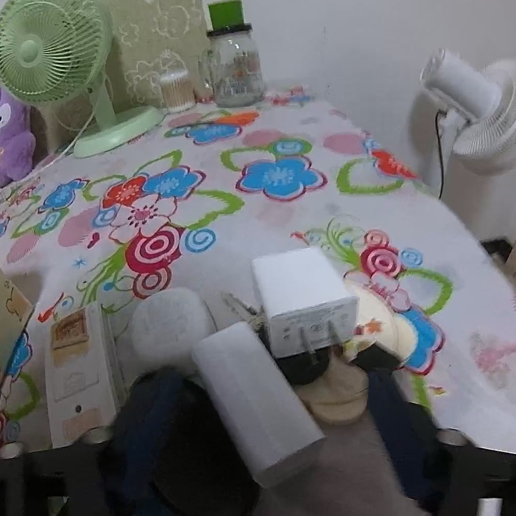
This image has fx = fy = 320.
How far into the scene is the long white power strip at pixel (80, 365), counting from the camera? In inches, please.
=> 5.7 in
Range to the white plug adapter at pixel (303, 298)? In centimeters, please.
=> 12.8 cm
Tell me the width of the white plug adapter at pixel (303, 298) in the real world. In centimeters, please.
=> 3.6 cm
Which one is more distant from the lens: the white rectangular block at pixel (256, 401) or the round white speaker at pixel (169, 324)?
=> the round white speaker
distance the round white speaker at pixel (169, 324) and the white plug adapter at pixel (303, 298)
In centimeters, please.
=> 7.3 cm
